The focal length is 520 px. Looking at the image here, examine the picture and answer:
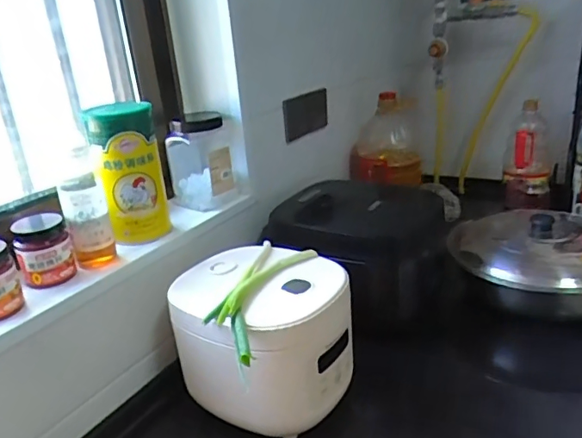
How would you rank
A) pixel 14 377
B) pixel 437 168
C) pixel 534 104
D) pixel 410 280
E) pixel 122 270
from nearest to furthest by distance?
pixel 14 377 < pixel 122 270 < pixel 410 280 < pixel 534 104 < pixel 437 168

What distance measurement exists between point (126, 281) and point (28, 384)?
0.571 feet

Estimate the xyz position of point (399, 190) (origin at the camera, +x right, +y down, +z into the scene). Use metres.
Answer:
(0.203, -0.054, 0.980)

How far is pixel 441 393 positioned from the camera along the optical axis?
92.5 centimetres

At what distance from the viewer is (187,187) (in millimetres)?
926

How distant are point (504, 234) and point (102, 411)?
2.514 feet

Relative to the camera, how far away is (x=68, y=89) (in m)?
0.927

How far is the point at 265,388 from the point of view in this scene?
2.173 ft

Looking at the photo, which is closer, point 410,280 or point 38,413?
point 38,413

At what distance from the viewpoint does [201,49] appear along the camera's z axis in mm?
916

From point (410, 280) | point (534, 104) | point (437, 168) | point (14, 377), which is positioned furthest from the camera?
point (437, 168)

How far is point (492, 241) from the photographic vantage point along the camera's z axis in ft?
3.216

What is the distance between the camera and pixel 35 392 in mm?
669

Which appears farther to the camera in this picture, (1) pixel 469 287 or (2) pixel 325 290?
(1) pixel 469 287

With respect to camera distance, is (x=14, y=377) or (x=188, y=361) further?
(x=188, y=361)

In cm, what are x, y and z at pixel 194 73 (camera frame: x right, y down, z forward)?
(-17.6, -26.3, 94.5)

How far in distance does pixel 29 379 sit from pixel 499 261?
2.369 feet

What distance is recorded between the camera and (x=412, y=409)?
3.047 feet

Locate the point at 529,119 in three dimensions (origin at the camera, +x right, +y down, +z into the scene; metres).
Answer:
(0.639, -0.267, 1.397)

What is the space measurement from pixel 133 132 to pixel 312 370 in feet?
1.408

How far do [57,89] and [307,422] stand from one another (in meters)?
0.695

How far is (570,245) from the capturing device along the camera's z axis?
2.966 ft

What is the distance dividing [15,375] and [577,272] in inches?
32.16
